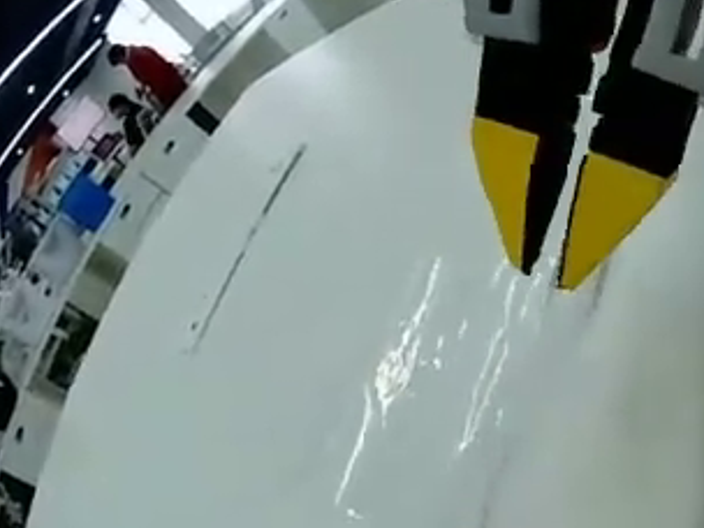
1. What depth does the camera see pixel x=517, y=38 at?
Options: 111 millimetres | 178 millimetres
111 millimetres
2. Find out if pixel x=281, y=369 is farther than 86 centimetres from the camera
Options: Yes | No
No
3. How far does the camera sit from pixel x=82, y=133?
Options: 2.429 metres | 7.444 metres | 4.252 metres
4.252 metres
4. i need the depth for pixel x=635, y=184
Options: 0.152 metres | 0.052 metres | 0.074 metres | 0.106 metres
0.106 metres
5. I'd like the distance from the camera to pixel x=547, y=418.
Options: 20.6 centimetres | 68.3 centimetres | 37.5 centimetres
20.6 centimetres
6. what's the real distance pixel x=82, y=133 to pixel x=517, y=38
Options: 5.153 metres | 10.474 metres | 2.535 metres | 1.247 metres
5.153 metres
